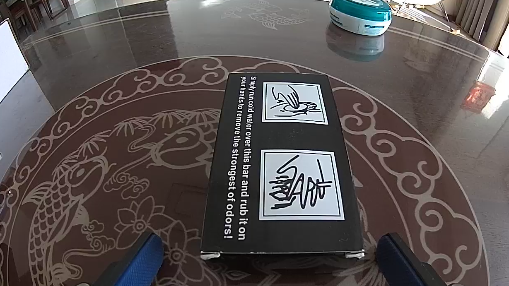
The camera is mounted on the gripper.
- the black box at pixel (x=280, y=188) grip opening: 2.2in.
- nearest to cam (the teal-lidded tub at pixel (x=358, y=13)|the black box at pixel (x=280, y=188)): The black box.
